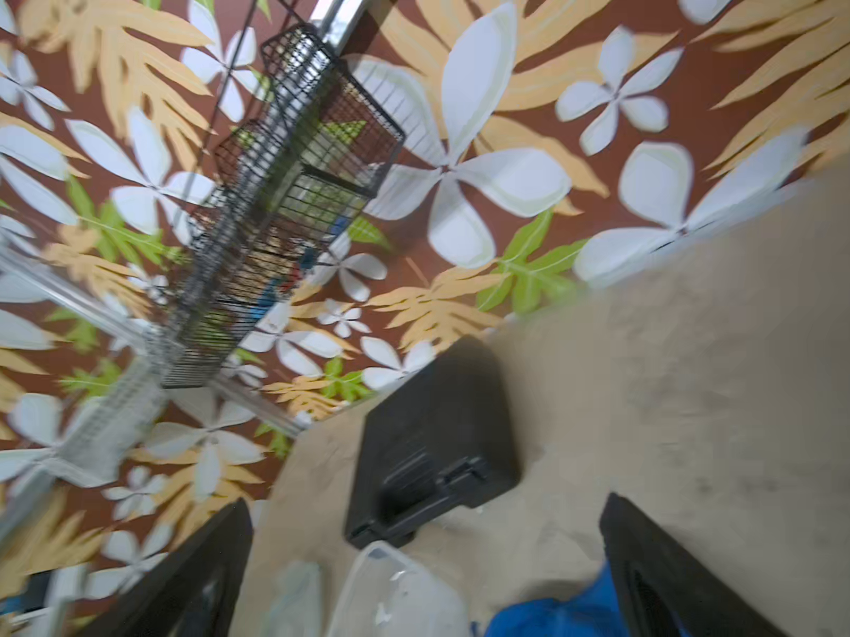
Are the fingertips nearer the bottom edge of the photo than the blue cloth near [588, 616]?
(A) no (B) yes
(A)
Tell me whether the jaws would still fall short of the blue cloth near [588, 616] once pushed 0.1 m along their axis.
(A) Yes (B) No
(B)
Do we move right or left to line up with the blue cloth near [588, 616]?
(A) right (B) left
(A)
